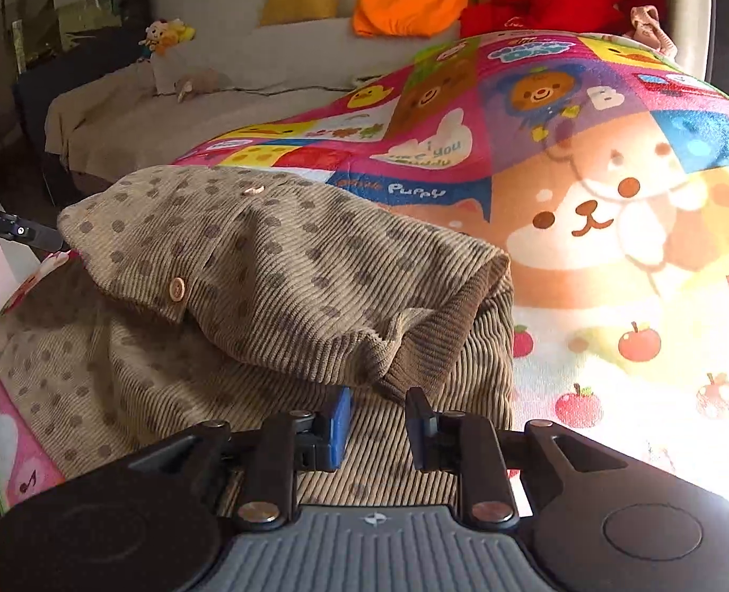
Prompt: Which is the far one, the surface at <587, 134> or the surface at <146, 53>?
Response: The surface at <146, 53>

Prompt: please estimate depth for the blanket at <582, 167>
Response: 12.3 inches

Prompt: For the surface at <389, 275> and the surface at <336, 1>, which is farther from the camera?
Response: The surface at <336, 1>

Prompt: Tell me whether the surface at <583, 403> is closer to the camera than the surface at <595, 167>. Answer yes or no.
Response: Yes

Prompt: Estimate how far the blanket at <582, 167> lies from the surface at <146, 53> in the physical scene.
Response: 96.1 inches

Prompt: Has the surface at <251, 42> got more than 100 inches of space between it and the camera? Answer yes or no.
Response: No

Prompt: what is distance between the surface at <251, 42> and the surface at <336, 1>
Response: 15.4 inches

